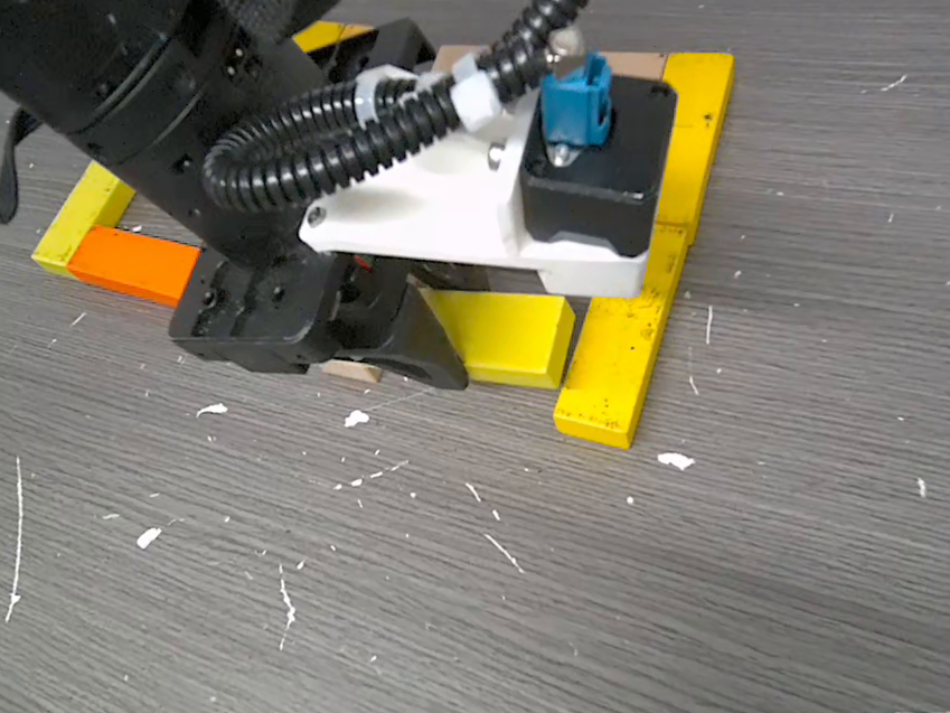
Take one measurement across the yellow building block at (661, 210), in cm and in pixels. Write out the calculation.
Real size ≈ 17.1 cm
Endpoints: (589, 439), (712, 54)
Size in pixels = √((712 − 589)² + (439 − 54)²) = 404 px
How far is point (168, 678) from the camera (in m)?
0.30
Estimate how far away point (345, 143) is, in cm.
15.5
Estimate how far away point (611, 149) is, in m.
0.17
